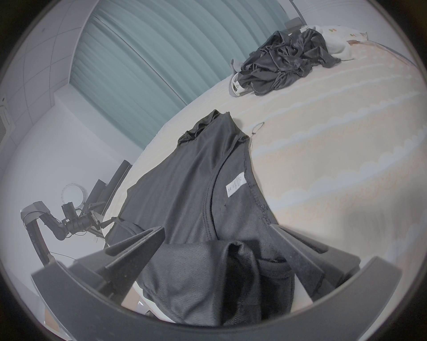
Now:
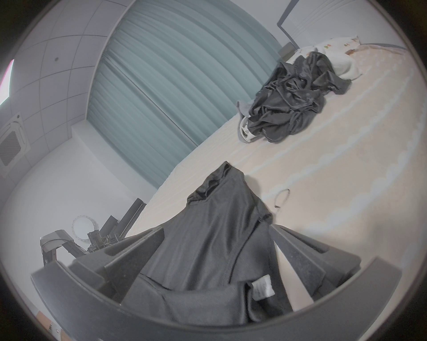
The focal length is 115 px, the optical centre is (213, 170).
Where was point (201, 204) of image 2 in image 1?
[191, 143]
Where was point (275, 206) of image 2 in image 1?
[252, 133]
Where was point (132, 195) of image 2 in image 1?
[119, 157]
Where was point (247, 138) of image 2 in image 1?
[237, 92]
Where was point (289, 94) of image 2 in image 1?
[279, 58]
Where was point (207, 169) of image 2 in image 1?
[198, 118]
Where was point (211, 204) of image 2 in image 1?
[200, 140]
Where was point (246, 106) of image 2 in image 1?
[239, 63]
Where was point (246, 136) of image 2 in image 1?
[236, 90]
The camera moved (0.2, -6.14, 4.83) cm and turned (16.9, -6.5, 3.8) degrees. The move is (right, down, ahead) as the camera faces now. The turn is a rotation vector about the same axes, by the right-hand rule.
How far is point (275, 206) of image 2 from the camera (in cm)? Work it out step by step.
Match in image 1: (252, 133)
Lens distortion: too large to triangulate
Depth ≈ 14.1 cm
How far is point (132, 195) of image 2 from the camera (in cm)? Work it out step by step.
Match in image 1: (119, 157)
Lens distortion: too large to triangulate
Depth ≈ 213.0 cm
